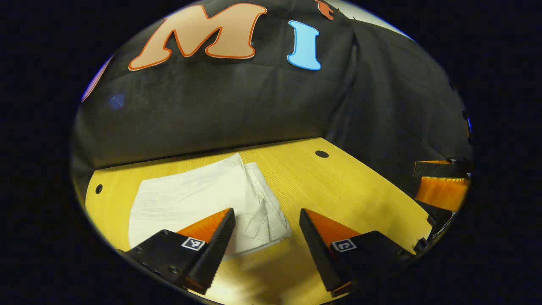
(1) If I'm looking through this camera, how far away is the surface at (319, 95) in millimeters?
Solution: approx. 408 mm
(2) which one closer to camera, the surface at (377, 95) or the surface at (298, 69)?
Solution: the surface at (298, 69)
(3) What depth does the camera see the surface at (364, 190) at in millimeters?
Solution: approx. 294 mm
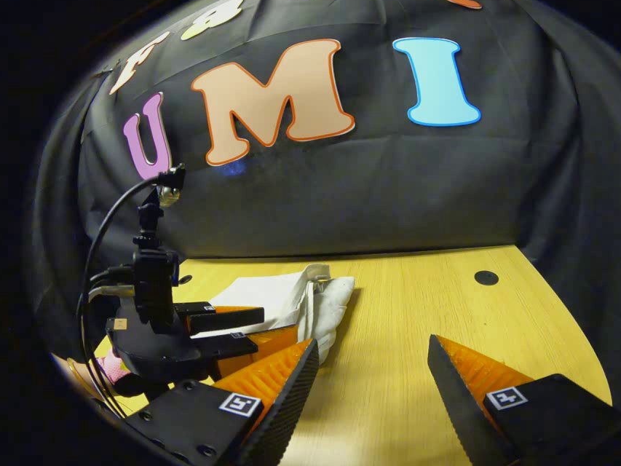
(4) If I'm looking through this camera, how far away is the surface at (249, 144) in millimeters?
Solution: approx. 481 mm
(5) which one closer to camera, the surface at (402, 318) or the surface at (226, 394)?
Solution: the surface at (226, 394)
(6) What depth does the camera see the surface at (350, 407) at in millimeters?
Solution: approx. 219 mm
